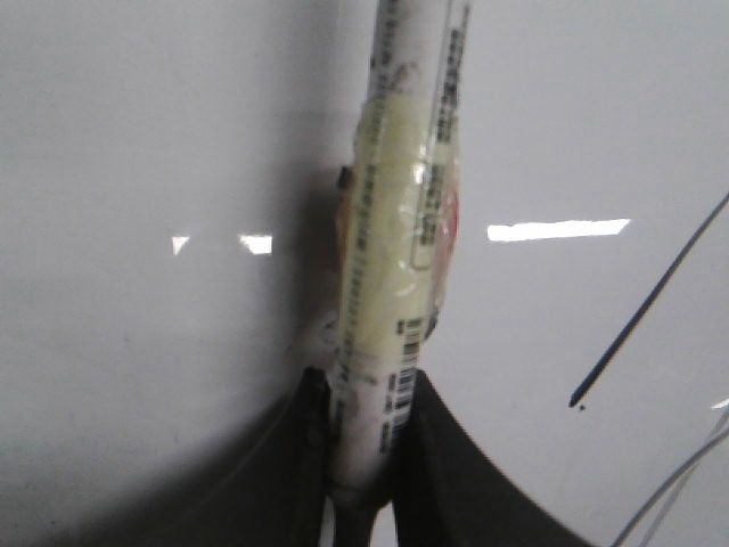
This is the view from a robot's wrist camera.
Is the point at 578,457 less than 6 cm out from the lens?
No.
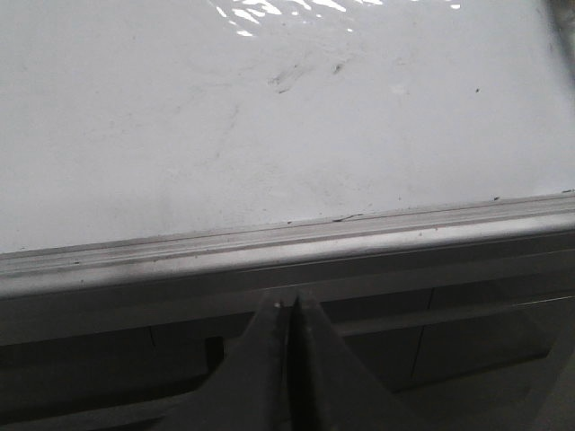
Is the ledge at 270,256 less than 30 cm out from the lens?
Yes.
